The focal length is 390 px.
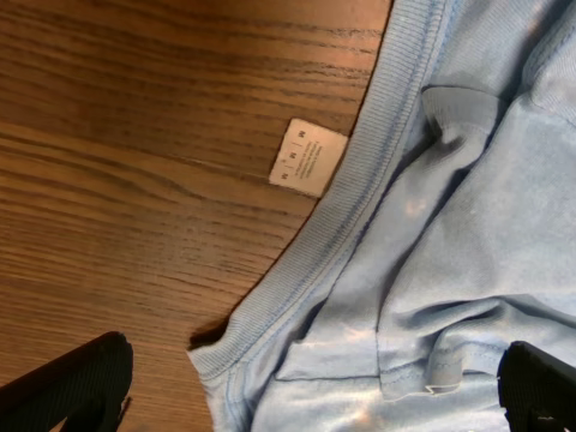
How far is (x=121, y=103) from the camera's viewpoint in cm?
14.1

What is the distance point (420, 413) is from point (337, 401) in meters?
0.049

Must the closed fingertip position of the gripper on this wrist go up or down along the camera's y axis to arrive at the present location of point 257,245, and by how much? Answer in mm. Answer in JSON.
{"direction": "up", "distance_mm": 21}

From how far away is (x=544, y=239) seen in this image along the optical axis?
156 mm

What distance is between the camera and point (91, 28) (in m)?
0.129

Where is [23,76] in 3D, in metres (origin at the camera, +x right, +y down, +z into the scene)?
(-0.088, -0.047, 0.137)

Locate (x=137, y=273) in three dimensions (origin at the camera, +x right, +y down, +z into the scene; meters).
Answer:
(-0.065, 0.025, 0.175)

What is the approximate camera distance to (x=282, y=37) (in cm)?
12.9

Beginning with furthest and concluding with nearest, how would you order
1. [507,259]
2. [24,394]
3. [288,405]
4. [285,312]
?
[288,405] → [285,312] → [507,259] → [24,394]

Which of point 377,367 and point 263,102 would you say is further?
point 377,367

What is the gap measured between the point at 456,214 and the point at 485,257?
25 mm

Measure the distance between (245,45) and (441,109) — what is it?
0.236ft

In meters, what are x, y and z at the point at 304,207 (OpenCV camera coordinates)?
(0.007, -0.004, 0.159)

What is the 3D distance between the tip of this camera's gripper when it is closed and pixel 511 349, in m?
0.047

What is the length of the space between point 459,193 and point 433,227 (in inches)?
0.68

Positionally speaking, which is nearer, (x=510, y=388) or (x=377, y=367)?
(x=510, y=388)

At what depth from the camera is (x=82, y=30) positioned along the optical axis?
13.0 cm

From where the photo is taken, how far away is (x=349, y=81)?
135 mm

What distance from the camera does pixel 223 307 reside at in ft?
0.603

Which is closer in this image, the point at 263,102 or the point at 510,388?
the point at 510,388

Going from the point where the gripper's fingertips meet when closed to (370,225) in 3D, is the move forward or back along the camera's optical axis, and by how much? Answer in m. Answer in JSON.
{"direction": "forward", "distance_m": 0.067}

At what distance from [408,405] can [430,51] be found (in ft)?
0.591

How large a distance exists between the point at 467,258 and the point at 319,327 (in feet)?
0.246

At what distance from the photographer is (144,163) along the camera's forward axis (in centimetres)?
15.1

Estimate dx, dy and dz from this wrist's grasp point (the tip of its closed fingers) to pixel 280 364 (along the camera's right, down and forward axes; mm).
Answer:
(-10, 41, 103)

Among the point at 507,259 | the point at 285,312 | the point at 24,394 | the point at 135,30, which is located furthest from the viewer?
the point at 285,312

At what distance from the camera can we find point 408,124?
14.1 centimetres
